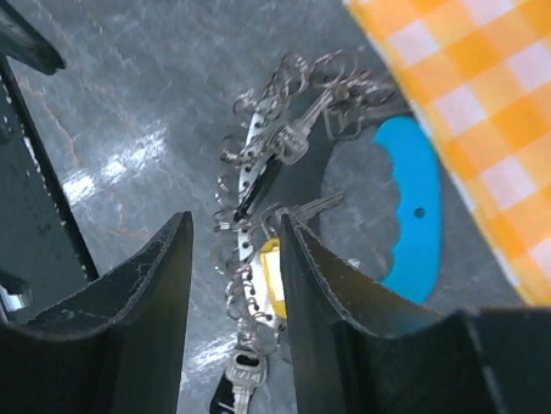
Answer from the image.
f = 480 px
Question: Should someone behind the camera, looking the same way, grab the orange checked cloth at pixel (510, 61) with their right or left hand if they want to reach across their body?
Answer: left

Question: If this photo were flipped left to right, which half would the part of the orange checked cloth at pixel (510, 61) appear in, right or left?
Answer: left

